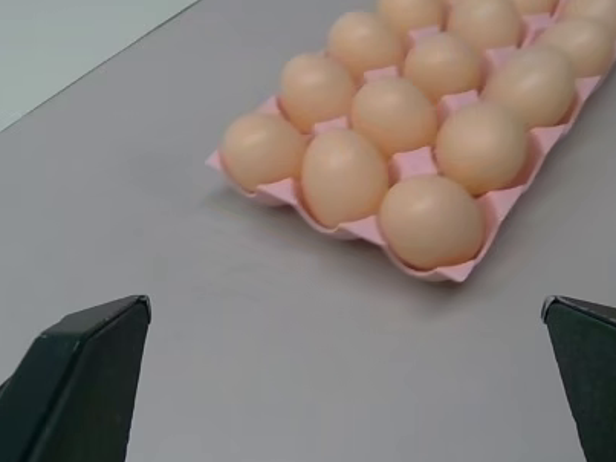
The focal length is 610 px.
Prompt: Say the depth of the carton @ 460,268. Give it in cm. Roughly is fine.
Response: 23 cm, roughly.

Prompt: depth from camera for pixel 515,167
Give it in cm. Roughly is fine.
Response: Roughly 25 cm.

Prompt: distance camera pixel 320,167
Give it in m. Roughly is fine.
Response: Approximately 0.26 m.

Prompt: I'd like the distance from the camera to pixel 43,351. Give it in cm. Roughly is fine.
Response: That's 7 cm.

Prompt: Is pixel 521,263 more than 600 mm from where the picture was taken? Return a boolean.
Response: false

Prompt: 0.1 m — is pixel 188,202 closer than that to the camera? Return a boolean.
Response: false

